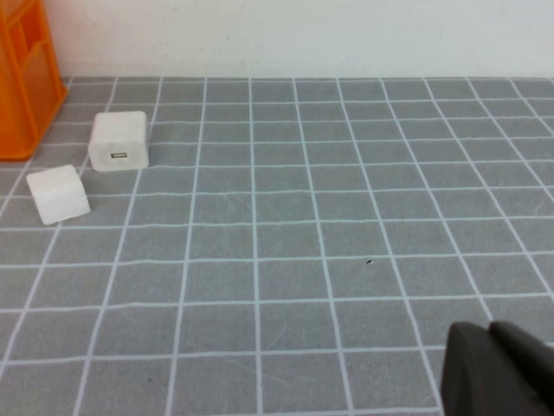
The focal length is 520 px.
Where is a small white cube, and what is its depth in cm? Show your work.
Location: (118, 146)
Opposite edges: (116, 113), (119, 170)
Apparent span = sqrt((119 - 116)**2 + (170 - 113)**2) = 57 px
True span ~ 5.6 cm
Distance from the camera = focal length * true span / apparent span = 520 * 5.6 / 57 = 51.1 cm
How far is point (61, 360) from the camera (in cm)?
33.3
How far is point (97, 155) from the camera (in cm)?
47.7
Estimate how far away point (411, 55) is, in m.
0.66
